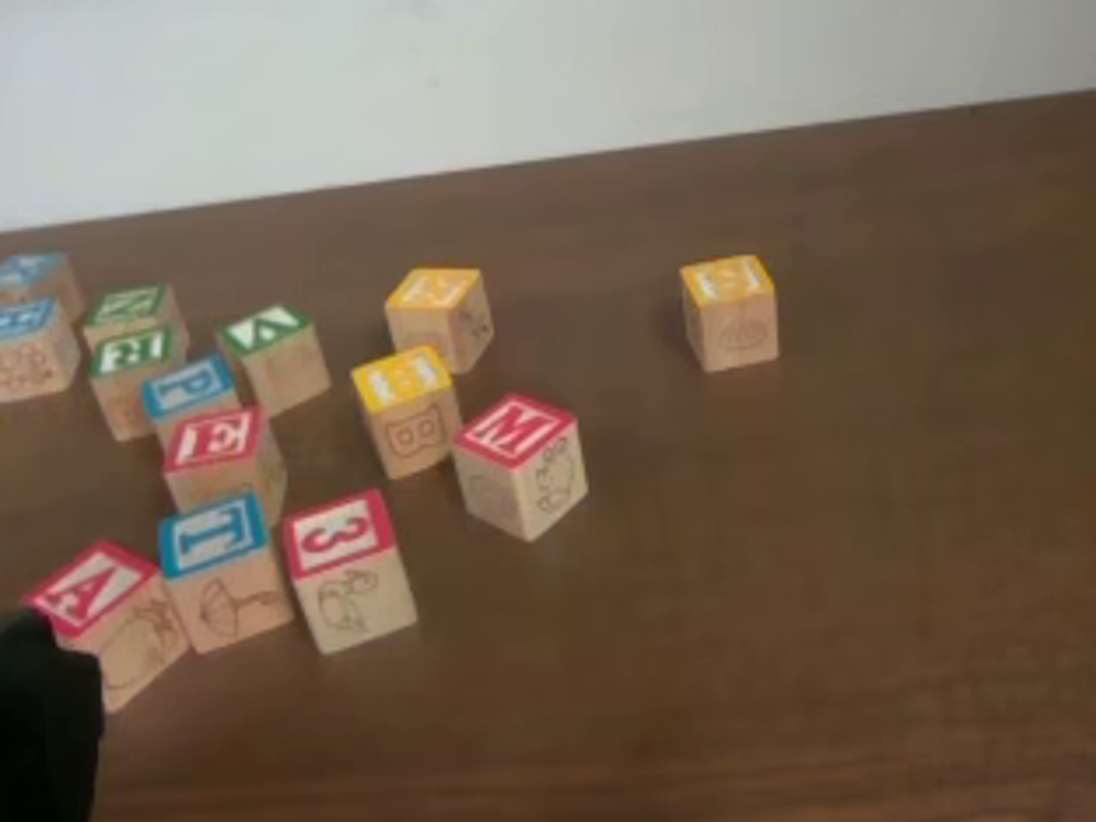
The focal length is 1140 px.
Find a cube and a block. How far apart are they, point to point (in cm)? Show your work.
Cube: at (225, 578), depth: about 32.8 cm
Block: at (341, 554), depth: about 32.6 cm
Gap in the image plane: about 3.5 cm
Depth gap = 32.8 - 32.6 = 0.2 cm
Distance = sqrt(gap in the image plane^2 + depth gap^2) = sqrt(3.5^2 + 0.2^2) = 3.5 cm
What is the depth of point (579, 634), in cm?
32.8
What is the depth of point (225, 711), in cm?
31.8
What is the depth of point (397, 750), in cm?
30.0
